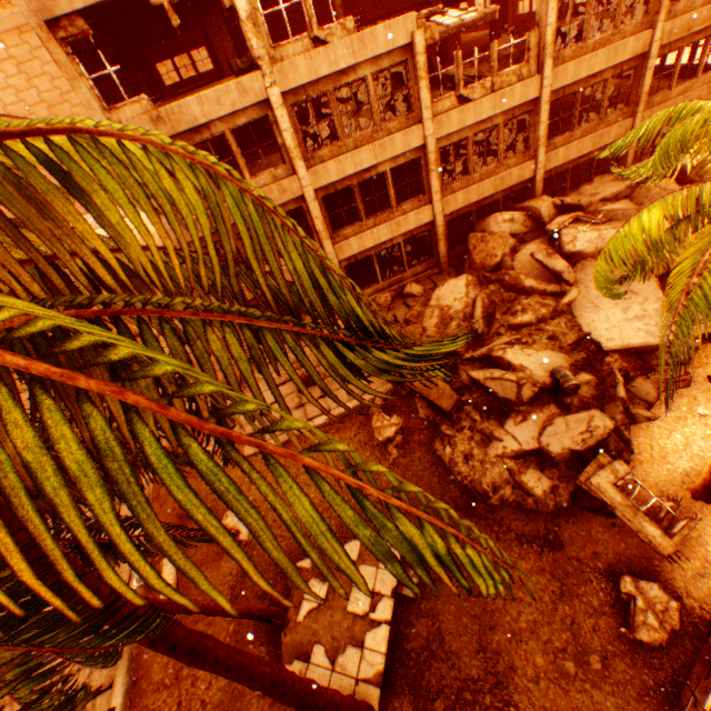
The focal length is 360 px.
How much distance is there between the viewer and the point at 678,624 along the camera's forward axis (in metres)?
6.89

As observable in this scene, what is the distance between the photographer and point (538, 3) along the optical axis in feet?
40.4

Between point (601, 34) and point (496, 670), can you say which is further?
point (601, 34)

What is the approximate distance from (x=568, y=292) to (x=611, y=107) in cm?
1246

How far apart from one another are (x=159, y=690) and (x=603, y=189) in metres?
23.8

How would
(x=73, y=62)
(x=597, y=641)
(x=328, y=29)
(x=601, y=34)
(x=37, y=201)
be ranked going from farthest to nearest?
1. (x=601, y=34)
2. (x=328, y=29)
3. (x=73, y=62)
4. (x=597, y=641)
5. (x=37, y=201)

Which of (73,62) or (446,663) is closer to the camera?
(446,663)

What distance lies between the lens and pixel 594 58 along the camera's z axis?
1369 cm

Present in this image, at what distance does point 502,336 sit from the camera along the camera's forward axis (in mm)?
12055

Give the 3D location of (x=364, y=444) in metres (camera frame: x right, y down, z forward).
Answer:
(0.31, 2.98, 11.83)

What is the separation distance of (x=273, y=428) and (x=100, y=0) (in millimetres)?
13341

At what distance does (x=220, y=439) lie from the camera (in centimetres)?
113

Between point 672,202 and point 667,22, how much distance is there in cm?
1435

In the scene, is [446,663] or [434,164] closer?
[446,663]

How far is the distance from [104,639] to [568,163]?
20808 mm

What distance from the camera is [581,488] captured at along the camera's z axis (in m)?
9.41

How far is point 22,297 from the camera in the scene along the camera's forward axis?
2.04 metres

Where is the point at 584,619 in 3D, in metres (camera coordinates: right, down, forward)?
(4.95, 5.70, 7.68)

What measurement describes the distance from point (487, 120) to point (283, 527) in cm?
1640

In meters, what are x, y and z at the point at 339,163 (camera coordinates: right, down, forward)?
(-0.58, -6.94, 12.88)

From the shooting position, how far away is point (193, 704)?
8641 millimetres

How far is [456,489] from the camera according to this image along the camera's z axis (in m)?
10.8

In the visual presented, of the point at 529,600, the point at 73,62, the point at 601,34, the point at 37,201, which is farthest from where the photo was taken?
the point at 601,34
